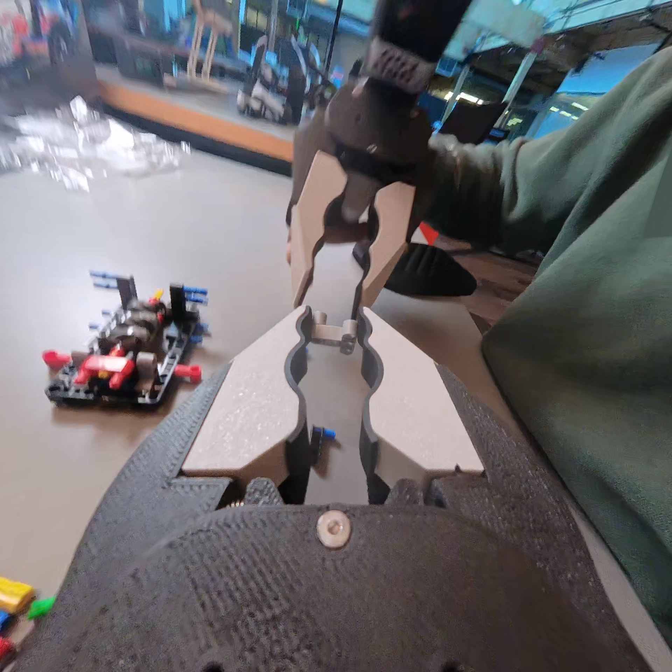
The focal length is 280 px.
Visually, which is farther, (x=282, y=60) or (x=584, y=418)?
(x=282, y=60)

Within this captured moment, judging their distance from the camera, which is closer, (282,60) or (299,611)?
(299,611)

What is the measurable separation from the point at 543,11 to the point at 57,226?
7317 mm

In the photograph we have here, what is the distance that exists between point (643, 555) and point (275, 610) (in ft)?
0.744

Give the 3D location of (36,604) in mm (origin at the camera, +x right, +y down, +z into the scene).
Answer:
(-108, 97, 101)

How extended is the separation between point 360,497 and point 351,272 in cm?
26.9

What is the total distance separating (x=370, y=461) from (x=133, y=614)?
0.054 m

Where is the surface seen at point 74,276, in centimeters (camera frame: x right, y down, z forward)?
(-21.6, -4.9, 23.3)

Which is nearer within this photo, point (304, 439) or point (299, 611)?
point (299, 611)

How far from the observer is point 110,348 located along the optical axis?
6.50 inches

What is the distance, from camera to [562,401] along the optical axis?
0.213 meters

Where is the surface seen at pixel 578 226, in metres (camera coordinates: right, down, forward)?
(0.232, -0.105, 0.270)

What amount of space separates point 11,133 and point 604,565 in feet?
2.451

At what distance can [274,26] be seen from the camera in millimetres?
4259

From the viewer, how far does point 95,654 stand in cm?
3.7

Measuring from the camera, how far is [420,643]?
0.038 meters

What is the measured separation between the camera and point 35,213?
282 millimetres

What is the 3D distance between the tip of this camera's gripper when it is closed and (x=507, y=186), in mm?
317

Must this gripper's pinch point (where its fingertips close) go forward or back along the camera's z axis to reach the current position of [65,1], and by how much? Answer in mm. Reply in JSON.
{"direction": "forward", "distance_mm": 246}

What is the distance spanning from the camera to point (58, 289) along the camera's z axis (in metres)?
0.218

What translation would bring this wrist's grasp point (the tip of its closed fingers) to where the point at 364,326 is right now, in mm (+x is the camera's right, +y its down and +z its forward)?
(12, 10, -29)

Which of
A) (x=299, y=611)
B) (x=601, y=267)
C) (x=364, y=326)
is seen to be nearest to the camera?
(x=299, y=611)

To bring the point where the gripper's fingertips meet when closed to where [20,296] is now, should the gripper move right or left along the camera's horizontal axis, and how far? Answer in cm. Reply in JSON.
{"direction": "left", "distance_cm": 22.8}

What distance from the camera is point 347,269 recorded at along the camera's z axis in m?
0.371

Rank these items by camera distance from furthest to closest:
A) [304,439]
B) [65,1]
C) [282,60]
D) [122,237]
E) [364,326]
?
[282,60], [65,1], [122,237], [364,326], [304,439]

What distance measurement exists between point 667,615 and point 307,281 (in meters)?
0.266

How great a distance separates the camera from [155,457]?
6.5cm
